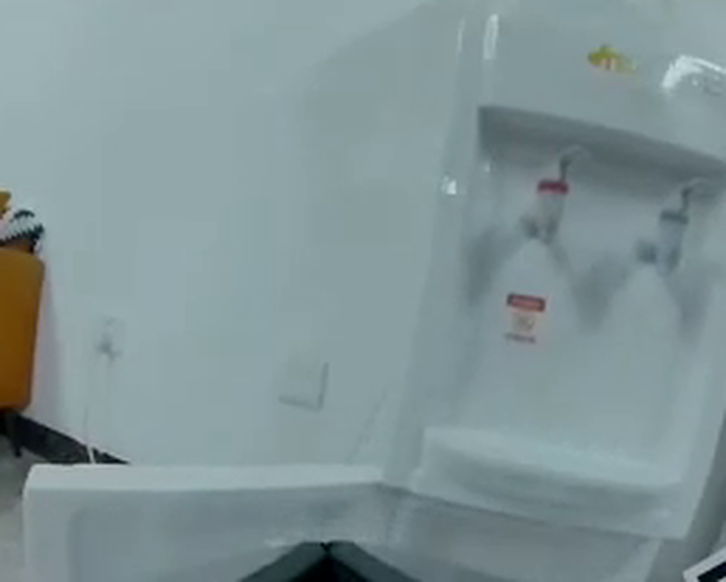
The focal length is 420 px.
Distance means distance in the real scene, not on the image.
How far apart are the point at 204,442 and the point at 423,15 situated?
3.244 ft

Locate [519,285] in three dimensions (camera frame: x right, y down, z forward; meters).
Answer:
(0.140, -0.006, 0.376)

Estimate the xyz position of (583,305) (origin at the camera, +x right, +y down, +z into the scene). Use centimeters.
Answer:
(20.0, 1.0, 36.7)

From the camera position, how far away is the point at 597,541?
0.365 metres

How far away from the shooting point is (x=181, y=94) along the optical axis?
2.904 feet

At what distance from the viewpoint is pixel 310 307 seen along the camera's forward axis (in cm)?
78.9

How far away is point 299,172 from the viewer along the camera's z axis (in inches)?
32.12

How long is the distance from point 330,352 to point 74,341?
64.9 cm

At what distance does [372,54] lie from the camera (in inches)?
31.89

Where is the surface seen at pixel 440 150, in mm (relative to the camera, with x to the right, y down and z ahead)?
(142, -257, 764)

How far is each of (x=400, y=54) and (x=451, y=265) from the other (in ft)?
2.043

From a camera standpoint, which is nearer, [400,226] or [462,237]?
[462,237]

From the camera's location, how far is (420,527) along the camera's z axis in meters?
0.391

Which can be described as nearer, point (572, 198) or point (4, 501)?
point (572, 198)

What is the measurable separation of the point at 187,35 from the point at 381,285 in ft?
2.510

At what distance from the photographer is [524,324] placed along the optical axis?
14.65 inches

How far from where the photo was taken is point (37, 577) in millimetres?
200

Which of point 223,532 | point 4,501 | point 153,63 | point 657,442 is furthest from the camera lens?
point 153,63

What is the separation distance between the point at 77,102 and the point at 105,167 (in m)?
0.247

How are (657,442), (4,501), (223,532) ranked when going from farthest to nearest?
1. (4,501)
2. (657,442)
3. (223,532)

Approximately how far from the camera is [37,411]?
90.6cm

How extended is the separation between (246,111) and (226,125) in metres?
0.051

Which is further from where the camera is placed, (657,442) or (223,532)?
(657,442)
